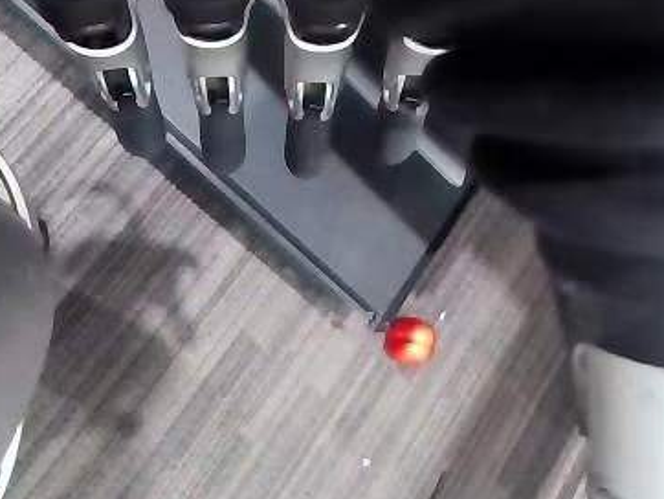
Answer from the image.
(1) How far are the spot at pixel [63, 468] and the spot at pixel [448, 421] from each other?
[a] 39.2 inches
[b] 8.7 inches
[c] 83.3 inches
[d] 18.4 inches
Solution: [d] 18.4 inches
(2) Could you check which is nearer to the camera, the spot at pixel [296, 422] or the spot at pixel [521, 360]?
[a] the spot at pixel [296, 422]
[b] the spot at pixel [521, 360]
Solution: [a] the spot at pixel [296, 422]
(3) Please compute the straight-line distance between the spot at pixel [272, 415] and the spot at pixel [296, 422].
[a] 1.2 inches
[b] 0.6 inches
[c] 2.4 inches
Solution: [a] 1.2 inches
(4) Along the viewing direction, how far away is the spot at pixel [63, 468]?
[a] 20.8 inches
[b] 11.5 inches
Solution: [a] 20.8 inches
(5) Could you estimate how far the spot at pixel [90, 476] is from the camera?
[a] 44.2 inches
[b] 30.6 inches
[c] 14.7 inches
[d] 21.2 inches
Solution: [d] 21.2 inches
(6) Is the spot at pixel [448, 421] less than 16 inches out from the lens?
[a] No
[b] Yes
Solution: [a] No
